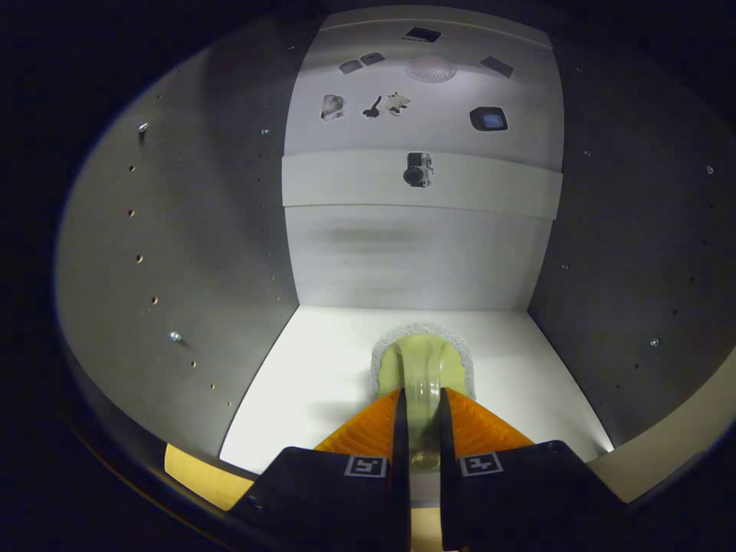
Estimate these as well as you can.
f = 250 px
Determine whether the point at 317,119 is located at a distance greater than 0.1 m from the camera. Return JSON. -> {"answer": true}
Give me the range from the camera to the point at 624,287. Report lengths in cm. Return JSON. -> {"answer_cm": 12.3}
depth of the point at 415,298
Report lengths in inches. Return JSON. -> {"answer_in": 12.9}
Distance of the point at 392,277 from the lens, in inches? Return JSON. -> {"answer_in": 12.5}
